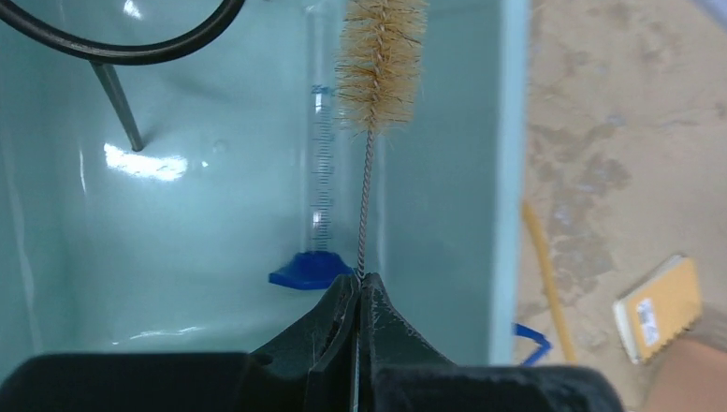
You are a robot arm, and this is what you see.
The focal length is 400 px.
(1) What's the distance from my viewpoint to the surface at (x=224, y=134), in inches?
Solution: Approximately 9.8 in
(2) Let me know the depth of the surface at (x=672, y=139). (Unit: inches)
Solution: Approximately 15.3 in
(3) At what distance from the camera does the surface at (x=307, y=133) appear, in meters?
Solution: Approximately 0.265 m
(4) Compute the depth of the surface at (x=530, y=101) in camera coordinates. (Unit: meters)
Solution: Approximately 0.325 m
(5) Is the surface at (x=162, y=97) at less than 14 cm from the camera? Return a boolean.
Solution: False
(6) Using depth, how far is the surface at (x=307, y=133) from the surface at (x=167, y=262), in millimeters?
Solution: Approximately 117 mm
